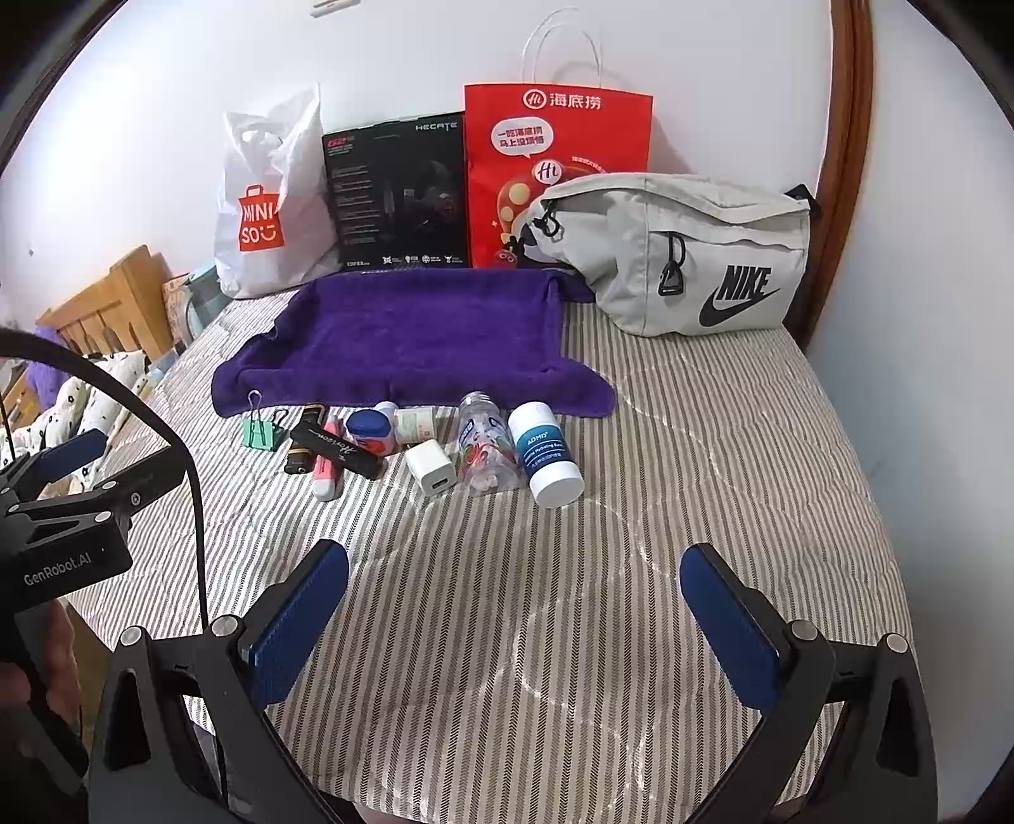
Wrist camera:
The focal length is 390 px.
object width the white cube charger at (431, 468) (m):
0.027
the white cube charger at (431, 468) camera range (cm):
26.6
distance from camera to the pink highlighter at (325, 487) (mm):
269
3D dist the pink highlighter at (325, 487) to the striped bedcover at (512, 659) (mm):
183
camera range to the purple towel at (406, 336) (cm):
40.9
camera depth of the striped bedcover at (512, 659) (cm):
20.0
